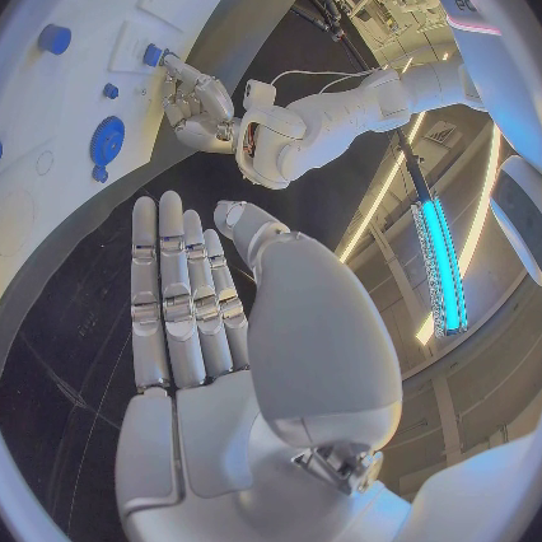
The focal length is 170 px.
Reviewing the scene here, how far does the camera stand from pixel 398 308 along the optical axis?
1.88m

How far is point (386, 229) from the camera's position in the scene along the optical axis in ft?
7.94

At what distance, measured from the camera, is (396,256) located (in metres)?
2.00

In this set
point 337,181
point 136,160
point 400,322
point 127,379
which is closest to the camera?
point 136,160

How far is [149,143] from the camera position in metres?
0.27

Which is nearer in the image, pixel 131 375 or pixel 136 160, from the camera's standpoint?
pixel 136 160

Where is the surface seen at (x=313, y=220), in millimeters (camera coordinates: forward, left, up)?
(1100, -283, 266)

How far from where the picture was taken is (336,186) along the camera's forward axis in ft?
3.40

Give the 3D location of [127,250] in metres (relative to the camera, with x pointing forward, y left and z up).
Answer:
(0.697, 0.737, 0.084)

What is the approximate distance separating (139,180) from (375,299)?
2.62 meters

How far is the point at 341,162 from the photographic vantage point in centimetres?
96.9

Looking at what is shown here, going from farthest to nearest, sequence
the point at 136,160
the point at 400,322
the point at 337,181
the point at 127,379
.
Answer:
the point at 400,322
the point at 337,181
the point at 127,379
the point at 136,160

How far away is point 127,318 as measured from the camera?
583 millimetres

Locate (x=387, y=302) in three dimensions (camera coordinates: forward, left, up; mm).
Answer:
(2024, -1586, -345)

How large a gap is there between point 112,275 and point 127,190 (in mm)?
519

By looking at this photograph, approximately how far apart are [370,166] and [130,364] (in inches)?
66.34

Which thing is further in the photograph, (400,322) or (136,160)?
(400,322)

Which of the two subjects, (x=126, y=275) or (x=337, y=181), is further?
(x=337, y=181)

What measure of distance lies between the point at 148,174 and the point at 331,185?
101.4 cm

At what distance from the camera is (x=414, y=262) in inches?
69.70

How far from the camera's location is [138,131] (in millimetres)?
210

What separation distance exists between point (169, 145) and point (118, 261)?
58.2cm

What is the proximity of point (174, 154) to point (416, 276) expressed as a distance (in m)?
2.54
